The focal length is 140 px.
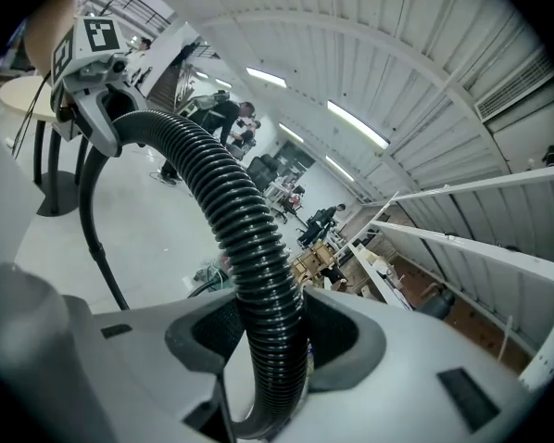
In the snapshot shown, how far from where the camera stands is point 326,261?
1.607 metres

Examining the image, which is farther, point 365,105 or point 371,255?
point 365,105

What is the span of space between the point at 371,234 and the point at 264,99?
5.522 metres

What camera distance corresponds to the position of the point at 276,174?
2.393 m

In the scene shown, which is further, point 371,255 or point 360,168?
point 360,168

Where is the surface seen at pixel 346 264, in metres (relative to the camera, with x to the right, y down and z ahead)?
(1.444, 0.893, 2.666)

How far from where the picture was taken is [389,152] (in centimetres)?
221.0

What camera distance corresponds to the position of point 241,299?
83mm

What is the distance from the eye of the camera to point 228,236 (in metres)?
0.082

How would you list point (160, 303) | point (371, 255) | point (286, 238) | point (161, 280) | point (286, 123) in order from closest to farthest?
point (160, 303) < point (161, 280) < point (371, 255) < point (286, 238) < point (286, 123)

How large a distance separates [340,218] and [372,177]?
2259 mm

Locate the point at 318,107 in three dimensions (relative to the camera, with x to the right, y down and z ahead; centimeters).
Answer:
(93.7, -256.1, 258.1)

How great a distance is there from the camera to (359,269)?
218.6 centimetres

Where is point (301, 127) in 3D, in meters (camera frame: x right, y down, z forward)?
(0.927, -3.525, 4.628)

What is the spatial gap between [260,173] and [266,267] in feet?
7.971

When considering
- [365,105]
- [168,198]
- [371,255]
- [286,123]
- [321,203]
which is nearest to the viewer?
[371,255]

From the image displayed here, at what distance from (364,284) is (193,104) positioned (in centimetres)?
306.5

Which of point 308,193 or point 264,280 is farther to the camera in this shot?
point 308,193

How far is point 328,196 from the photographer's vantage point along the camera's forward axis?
5.657 metres

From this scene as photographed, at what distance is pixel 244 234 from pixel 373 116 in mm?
2951

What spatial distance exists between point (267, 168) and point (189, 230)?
5.306 ft

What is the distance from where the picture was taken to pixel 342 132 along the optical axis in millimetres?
3031

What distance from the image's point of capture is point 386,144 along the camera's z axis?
1.610 meters
